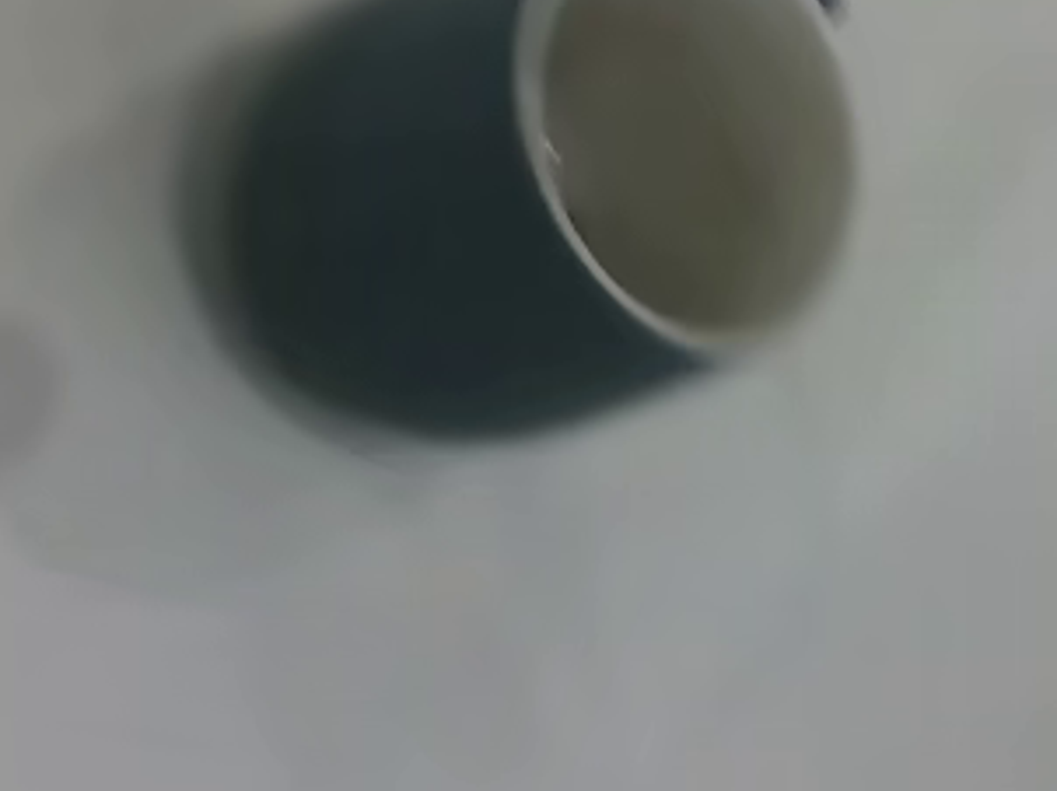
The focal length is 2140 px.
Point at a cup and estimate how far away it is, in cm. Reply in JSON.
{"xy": [540, 180], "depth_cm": 33.3}
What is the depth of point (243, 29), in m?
0.413
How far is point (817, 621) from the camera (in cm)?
49.1
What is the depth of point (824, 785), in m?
0.482
